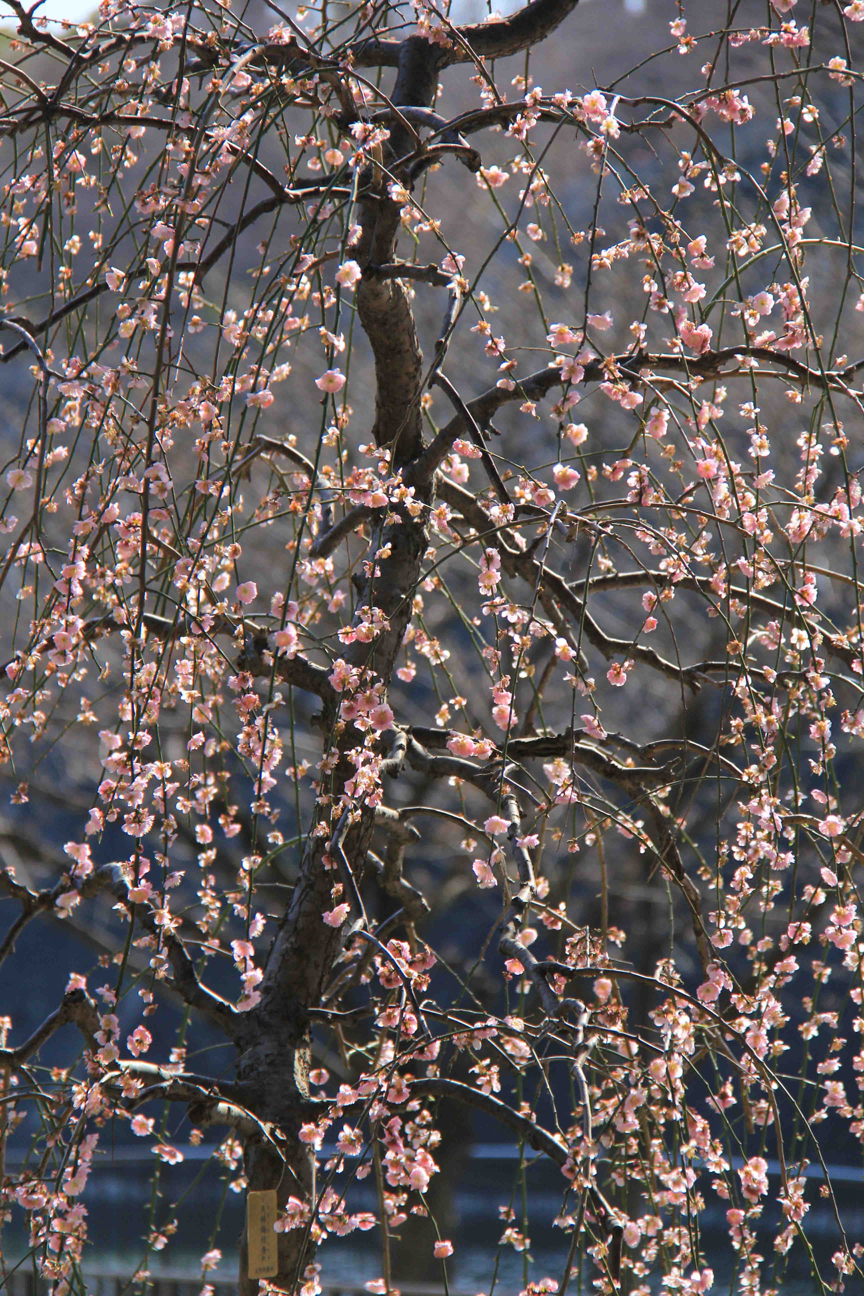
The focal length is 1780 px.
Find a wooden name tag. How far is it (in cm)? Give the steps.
Position in the image: (262, 1234)
Edges: (261, 1192), (263, 1277)
Size in pixels = √((263 - 261)² + (1277 - 1192)²) = 85 px
True size ≈ 11.5 cm
Depth = focal length × true size / size in pixels = 1780 × 11.5 / 85 = 240.8 cm
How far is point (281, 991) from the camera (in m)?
2.56
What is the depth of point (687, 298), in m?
2.30
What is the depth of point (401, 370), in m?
2.62
